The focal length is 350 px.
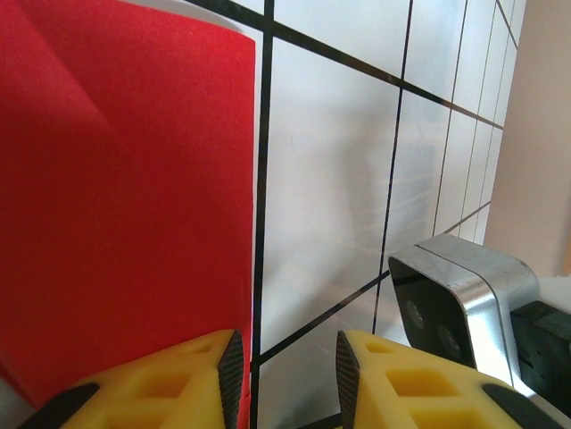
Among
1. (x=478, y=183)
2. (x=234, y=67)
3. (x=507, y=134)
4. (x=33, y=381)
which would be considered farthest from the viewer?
(x=507, y=134)

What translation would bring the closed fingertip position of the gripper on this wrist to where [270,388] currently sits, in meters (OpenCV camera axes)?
(-0.006, 0.026, 0.030)

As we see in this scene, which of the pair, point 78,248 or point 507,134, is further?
point 507,134

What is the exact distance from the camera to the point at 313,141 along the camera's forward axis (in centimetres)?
11.9

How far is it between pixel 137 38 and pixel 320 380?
0.476 ft

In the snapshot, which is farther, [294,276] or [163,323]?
[294,276]

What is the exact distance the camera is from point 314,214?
12.7cm

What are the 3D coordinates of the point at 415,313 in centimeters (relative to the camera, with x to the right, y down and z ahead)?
(4.5, 3.3, 11.9)

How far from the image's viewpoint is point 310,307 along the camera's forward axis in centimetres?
13.6

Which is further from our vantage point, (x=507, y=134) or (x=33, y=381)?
(x=507, y=134)

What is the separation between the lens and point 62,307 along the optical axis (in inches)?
2.41

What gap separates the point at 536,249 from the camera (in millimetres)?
532

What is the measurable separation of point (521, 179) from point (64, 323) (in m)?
0.617

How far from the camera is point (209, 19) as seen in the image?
0.256ft

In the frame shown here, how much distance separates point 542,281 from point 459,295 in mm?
23

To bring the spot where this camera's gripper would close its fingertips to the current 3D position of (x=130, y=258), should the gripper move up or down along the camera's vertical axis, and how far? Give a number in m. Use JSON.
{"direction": "up", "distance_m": 0.026}

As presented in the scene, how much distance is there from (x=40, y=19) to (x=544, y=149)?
619mm

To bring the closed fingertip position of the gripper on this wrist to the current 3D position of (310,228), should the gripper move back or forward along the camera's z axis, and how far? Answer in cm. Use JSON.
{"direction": "forward", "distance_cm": 3.3}

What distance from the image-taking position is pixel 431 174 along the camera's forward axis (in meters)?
0.238

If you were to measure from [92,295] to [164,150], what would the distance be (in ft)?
0.101

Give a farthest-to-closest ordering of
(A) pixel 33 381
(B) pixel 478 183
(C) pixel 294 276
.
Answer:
(B) pixel 478 183, (C) pixel 294 276, (A) pixel 33 381

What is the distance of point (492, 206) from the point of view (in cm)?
55.4

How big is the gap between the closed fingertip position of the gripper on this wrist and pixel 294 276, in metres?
0.033

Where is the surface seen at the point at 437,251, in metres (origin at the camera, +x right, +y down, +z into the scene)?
(0.050, 0.011, 0.114)

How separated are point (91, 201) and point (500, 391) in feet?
0.259

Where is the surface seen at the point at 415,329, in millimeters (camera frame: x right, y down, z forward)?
(47, 40, 124)

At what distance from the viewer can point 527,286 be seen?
0.088 m
